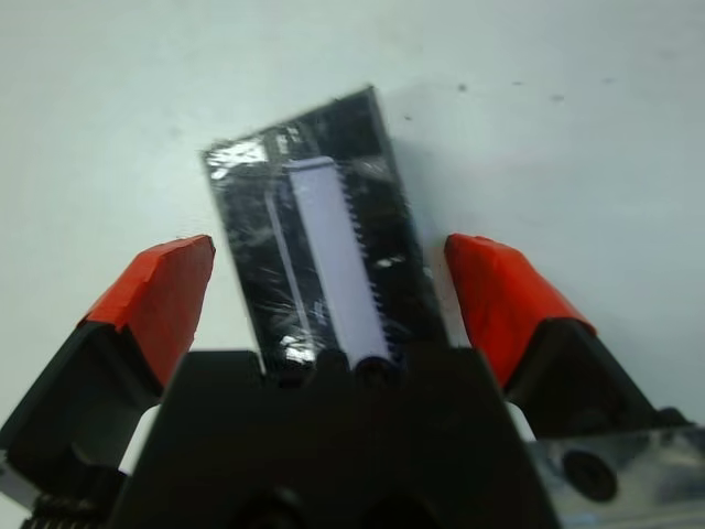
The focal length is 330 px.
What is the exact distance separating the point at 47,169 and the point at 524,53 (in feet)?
0.85

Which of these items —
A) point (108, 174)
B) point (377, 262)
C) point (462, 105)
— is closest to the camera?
point (377, 262)

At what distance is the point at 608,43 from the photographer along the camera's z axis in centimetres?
12.7

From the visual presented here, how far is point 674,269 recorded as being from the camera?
0.12 m

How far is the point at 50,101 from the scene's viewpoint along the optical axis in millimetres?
196

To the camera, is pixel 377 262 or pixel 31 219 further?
pixel 31 219

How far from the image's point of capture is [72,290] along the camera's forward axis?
0.19 metres

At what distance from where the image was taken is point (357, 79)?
0.495ft

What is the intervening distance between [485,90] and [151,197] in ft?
0.56

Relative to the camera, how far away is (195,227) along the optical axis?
0.568ft

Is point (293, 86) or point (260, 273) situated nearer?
point (260, 273)

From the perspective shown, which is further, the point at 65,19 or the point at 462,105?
the point at 65,19

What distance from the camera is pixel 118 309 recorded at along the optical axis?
0.252 ft

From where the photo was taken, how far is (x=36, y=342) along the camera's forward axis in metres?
0.20

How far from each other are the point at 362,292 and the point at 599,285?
0.325 feet

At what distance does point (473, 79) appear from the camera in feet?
0.46

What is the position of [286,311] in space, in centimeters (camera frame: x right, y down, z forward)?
(-1.5, 1.2, 11.3)

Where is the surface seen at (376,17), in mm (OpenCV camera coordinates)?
(20, -117, 148)

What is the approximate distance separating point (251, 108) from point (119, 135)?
0.08m

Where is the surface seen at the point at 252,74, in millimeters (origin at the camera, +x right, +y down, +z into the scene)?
(-39, -100, 164)

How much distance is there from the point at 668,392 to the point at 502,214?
0.307ft

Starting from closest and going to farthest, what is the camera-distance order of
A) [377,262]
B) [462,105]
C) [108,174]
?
[377,262] → [462,105] → [108,174]
